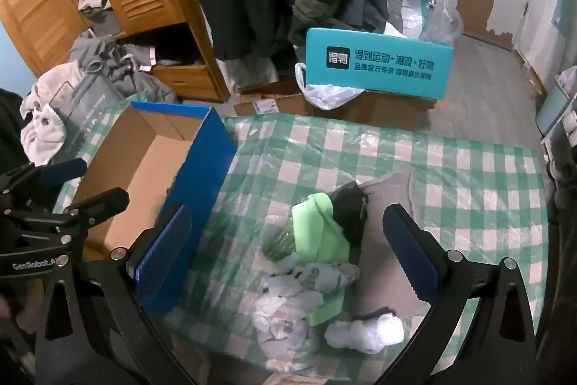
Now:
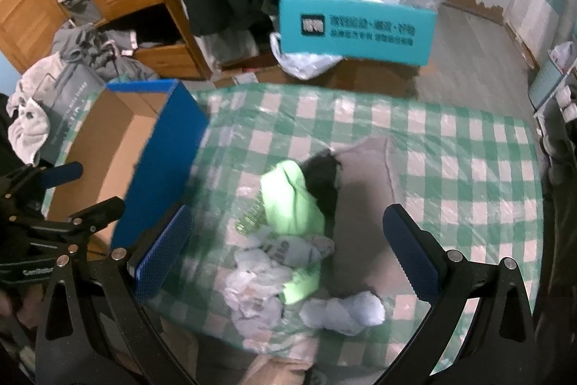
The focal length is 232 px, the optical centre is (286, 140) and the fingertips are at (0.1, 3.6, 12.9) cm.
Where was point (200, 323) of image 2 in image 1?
[222, 344]
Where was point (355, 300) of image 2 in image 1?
[378, 321]
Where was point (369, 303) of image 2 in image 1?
[391, 323]
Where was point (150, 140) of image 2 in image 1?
[182, 166]
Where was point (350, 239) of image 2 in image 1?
[374, 266]
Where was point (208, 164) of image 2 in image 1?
[236, 191]
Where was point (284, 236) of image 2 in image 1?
[312, 263]
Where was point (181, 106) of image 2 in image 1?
[212, 132]
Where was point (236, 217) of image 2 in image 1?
[264, 244]
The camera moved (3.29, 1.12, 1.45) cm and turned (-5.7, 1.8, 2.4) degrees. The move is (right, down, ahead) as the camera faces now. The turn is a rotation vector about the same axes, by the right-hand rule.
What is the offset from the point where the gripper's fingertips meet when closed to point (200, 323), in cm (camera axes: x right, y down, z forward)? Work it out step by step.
In image 1: (222, 344)
Lens distortion: too large to triangulate
Depth by eye ≈ 21.8 cm
Right of the camera ≈ -11.3 cm
Down from the camera ≈ 24.0 cm
From the fingertips = (right, down, depth) − fingertips = (-11.3, 24.0, 21.8) − (0.1, 3.6, 12.9) = (-11.4, 20.4, 8.9) cm
Is that point where the fingertips would close? no
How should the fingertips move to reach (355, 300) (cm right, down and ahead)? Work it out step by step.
In image 1: (378, 321)
Lens distortion: too large to triangulate
Depth by eye ≈ 19.3 cm
Right of the camera ≈ 7.3 cm
Down from the camera ≈ 16.7 cm
From the fingertips = (right, down, depth) − fingertips = (7.3, 16.7, 19.3) − (0.1, 3.6, 12.9) = (7.2, 13.1, 6.4) cm
Is that point where the fingertips would close? no
